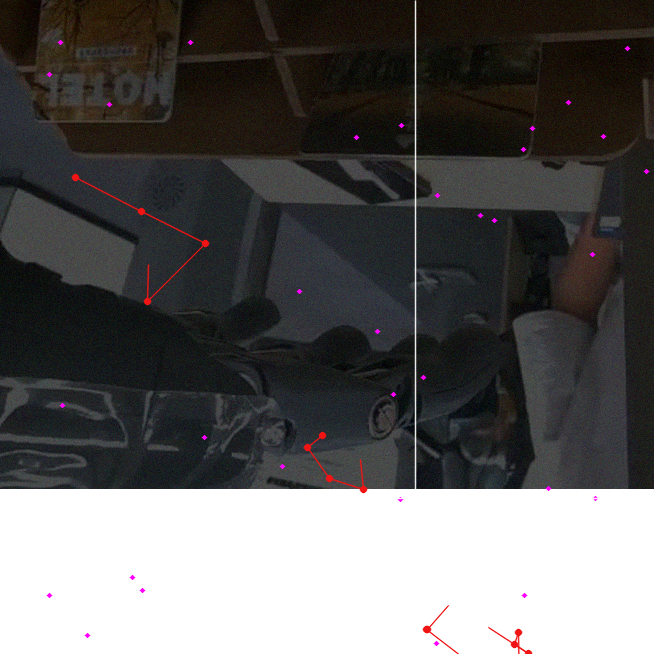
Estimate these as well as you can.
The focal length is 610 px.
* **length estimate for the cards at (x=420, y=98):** 2.1 inches.
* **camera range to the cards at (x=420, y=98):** 5.6 inches.
